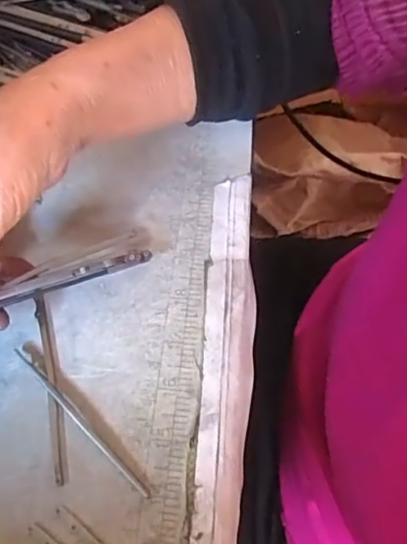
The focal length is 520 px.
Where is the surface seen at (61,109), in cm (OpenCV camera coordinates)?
(-6.3, -7.2, 23.4)

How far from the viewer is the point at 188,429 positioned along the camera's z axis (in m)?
0.252

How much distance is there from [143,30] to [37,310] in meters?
0.153

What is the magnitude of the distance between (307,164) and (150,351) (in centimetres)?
33.8

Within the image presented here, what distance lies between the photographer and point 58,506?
23.2 centimetres

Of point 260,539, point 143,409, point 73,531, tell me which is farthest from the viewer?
point 260,539

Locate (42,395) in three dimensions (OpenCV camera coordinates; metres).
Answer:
(-0.080, 0.062, 0.256)

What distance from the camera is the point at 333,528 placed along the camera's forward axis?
1.017 ft

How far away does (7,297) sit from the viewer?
25.1cm

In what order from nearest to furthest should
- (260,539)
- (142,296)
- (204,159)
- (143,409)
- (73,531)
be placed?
(73,531), (143,409), (142,296), (204,159), (260,539)

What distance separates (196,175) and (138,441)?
0.161 meters

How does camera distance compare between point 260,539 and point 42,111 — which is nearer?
point 42,111

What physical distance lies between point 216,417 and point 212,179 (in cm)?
14.4

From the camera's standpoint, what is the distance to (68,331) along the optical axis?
0.272m

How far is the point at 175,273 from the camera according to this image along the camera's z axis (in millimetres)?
291

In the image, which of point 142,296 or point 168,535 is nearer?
point 168,535

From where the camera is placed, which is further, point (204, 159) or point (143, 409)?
point (204, 159)

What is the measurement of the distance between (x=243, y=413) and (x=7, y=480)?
0.381 feet

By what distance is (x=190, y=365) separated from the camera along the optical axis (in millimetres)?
267

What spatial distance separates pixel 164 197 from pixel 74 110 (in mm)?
88

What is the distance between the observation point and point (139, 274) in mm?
288

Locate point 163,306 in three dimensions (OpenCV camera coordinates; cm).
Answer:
(-2.2, 1.9, 28.1)

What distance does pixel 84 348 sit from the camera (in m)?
0.268
